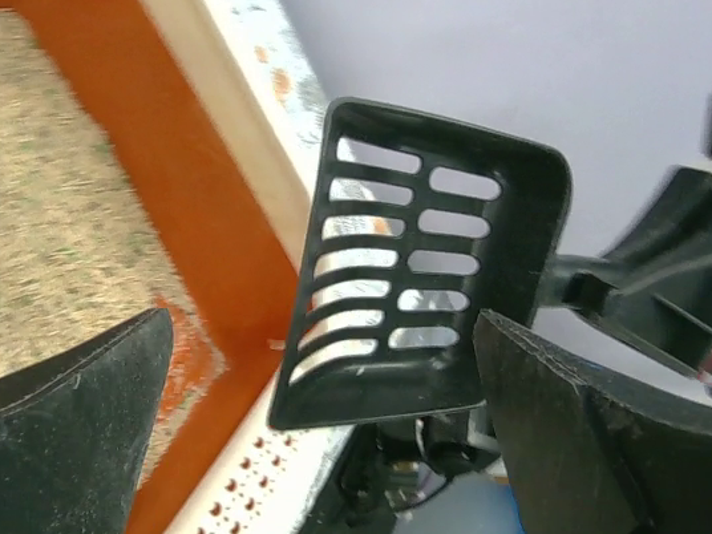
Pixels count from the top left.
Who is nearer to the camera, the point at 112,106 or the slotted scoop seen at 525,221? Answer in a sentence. Comparing how far the point at 112,106 and the slotted scoop seen at 525,221 are from the camera, the nearer is the slotted scoop seen at 525,221.
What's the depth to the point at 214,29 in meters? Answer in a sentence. The camera is separated from the point at 214,29 by 0.284 metres.
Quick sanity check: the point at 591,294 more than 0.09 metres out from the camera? Yes
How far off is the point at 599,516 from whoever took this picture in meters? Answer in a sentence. Relative to the camera, the point at 599,516 sits at a depth of 0.085 metres.
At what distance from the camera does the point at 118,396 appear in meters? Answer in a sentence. The point at 118,396 lies at roughly 0.111 metres from the camera.
